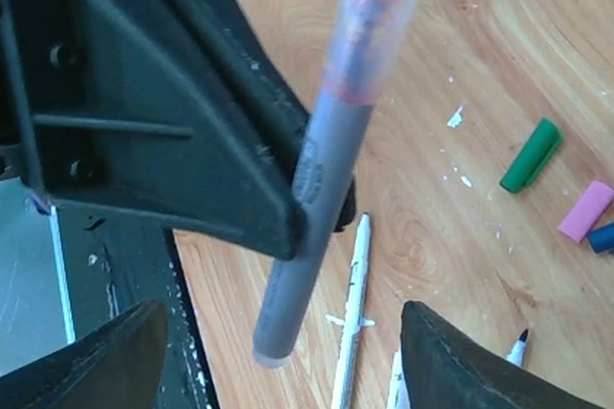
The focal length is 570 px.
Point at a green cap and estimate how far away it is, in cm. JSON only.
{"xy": [546, 138], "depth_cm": 29.7}
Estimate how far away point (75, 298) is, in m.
0.495
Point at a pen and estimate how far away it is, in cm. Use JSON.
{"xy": [342, 400], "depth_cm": 32.1}
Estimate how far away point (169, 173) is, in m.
0.137
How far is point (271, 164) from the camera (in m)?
0.119
